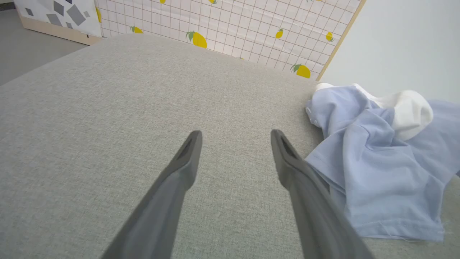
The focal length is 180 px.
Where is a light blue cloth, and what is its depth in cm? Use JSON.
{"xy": [387, 173], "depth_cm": 18.6}
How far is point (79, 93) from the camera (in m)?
0.228
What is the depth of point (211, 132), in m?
0.224
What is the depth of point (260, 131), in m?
0.244
